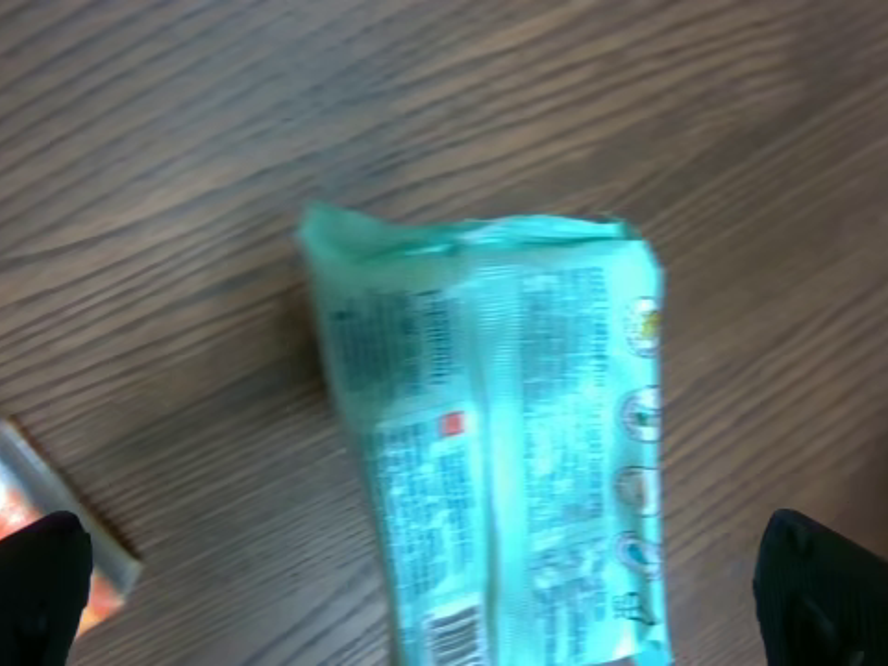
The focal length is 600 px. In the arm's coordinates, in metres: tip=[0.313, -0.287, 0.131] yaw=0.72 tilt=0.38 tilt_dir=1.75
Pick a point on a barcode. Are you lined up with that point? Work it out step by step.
Barcode: pixel (452, 629)
Where the gripper would land: (372, 476)
Error right in the image ≈ 0.019 m
Error up in the image ≈ -0.038 m
Image right, in the arm's axes = (cos(yaw), sin(yaw)) = (cos(0.72), sin(0.72)) = (0.752, 0.659)
Image up, in the arm's axes = (-sin(yaw), cos(yaw)) = (-0.659, 0.752)
Move = error right × image right + error up × image up = 0.019 × (0.752, 0.659) + (-0.038) × (-0.659, 0.752) = (0.039, -0.016) m
Goal = tip + move = (0.313, -0.287) + (0.039, -0.016) = (0.352, -0.303) m
Length of the move = √(0.039² + (-0.016)²) = 0.042 m
Lined up (within 0.02 m)? 0.042 ≥ 0.02, so no
